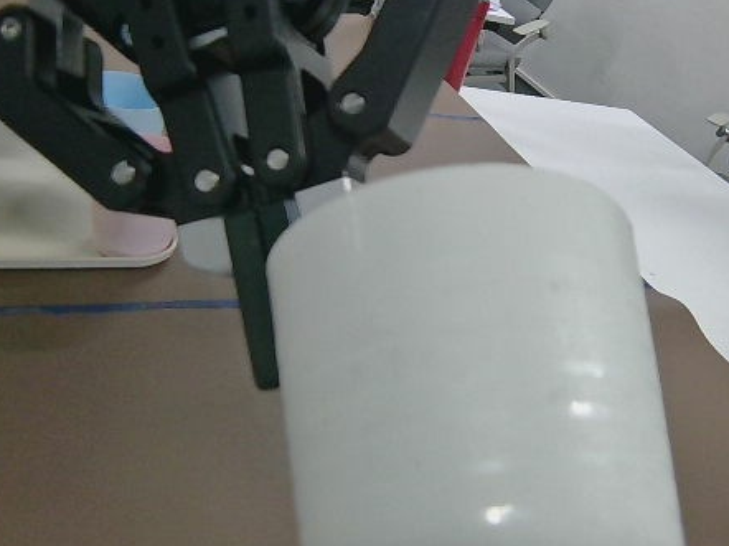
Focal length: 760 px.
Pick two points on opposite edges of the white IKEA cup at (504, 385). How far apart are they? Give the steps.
Real size ≈ 6.9 cm
Endpoints: (284, 413), (655, 366)
Size in the image = √((655 − 284)² + (413 − 366)²) = 374 px
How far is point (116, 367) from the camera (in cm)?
51.0
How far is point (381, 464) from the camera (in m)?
0.122
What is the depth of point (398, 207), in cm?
13.1
